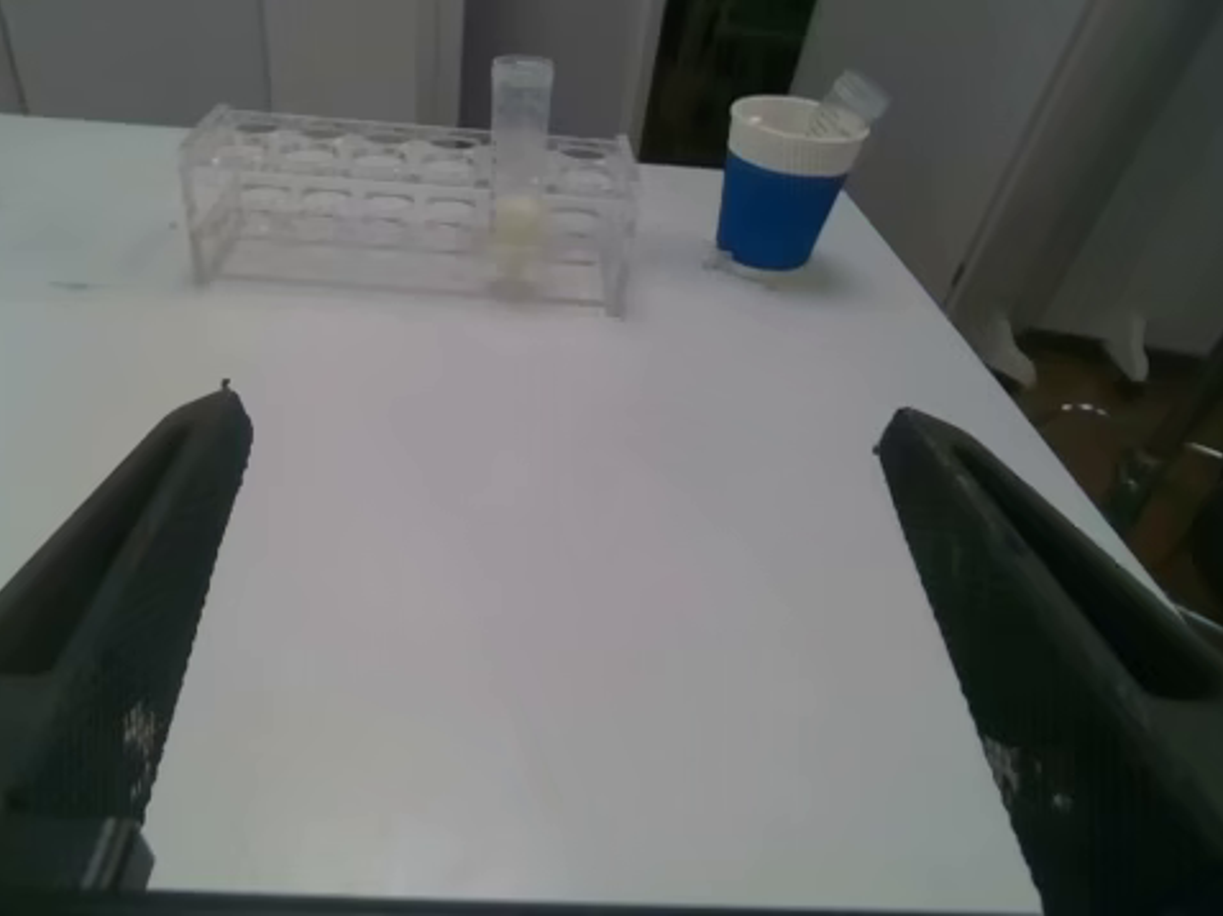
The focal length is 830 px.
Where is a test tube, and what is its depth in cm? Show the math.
Position in the image: (520, 72)
Edges: (521, 57), (521, 277)
Size in pixels = 277 - 57 = 220 px
True size: about 11.1 cm
Distance = focal length * true size / size in pixels = 830 * 11.1 / 220 = 41.9 cm
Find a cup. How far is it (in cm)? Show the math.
Position in the image: (789, 165)
Edges: (734, 260), (809, 100)
Size in pixels = sqrt((809 - 734)^2 + (260 - 100)^2) = 177 px
True size: about 10.1 cm
Distance = focal length * true size / size in pixels = 830 * 10.1 / 177 = 47.4 cm
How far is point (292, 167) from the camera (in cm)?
43.6
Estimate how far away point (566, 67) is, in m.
1.190
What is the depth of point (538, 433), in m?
0.373
